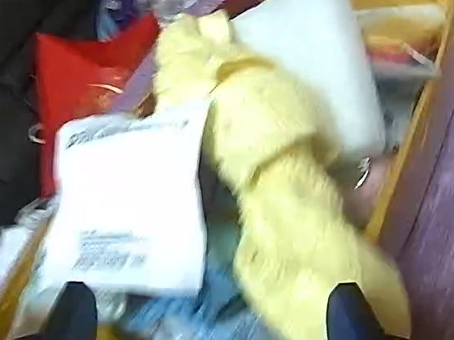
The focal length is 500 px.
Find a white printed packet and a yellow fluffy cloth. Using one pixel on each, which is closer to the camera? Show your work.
White printed packet: at (127, 198), depth ≈ 18.3 cm
Yellow fluffy cloth: at (282, 165), depth ≈ 16.1 cm
Comparison: 16.1 < 18.3
Closer: yellow fluffy cloth
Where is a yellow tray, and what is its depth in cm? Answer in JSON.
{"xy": [428, 101], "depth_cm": 19.1}
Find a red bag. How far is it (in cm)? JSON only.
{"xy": [79, 84], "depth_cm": 85.9}
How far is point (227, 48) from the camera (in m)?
0.20
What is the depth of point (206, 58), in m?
0.20
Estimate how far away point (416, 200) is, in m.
0.20
